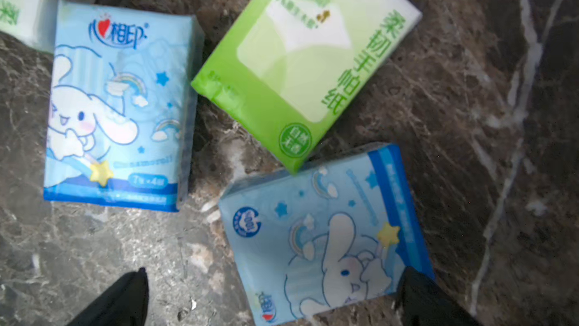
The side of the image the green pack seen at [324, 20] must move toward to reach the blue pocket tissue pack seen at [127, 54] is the left.
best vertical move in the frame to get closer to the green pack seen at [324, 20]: up
